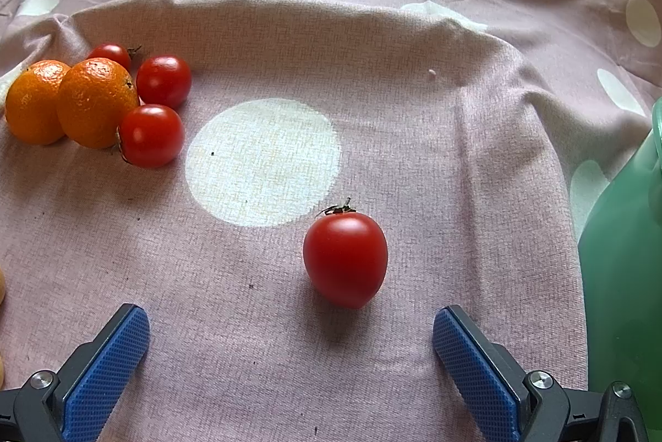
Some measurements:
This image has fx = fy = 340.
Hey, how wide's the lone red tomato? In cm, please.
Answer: About 2.9 cm.
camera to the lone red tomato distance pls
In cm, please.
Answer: About 9.9 cm.
